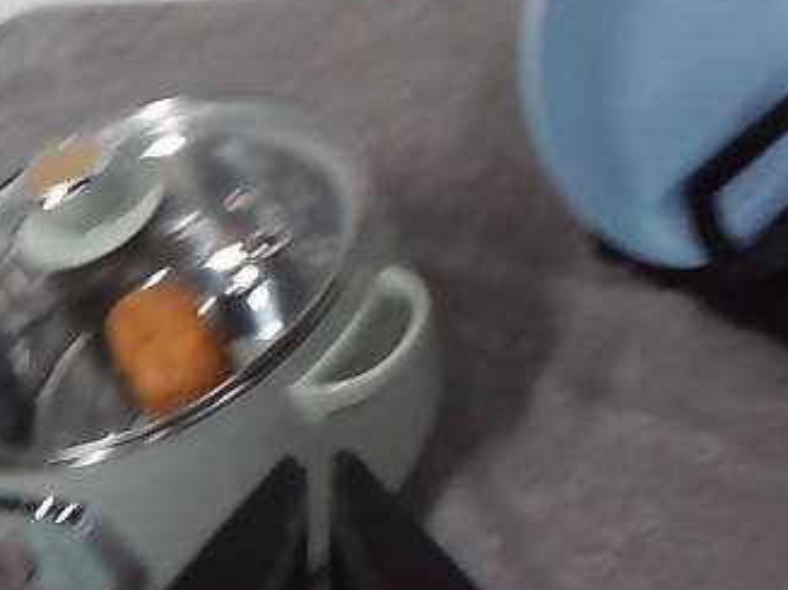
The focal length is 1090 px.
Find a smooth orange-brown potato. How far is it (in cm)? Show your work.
Position in the image: (167, 347)
Endpoints: (119, 367), (208, 323)
Size in the image = sqrt((208 - 119)**2 + (367 - 323)**2) = 99 px
True size ~ 4.7 cm
Distance = focal length * true size / size in the image = 1090 * 4.7 / 99 = 51.7 cm
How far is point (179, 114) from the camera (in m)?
0.576
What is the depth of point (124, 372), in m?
0.524
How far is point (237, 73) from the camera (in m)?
0.885
